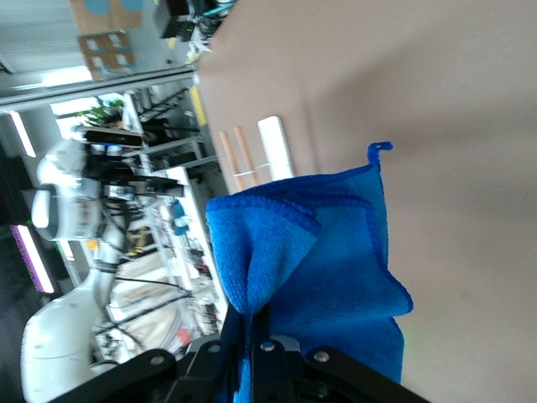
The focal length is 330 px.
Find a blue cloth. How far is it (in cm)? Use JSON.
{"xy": [300, 243], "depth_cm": 14.2}
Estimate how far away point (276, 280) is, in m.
0.14
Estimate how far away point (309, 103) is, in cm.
70.9
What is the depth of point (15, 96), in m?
1.04
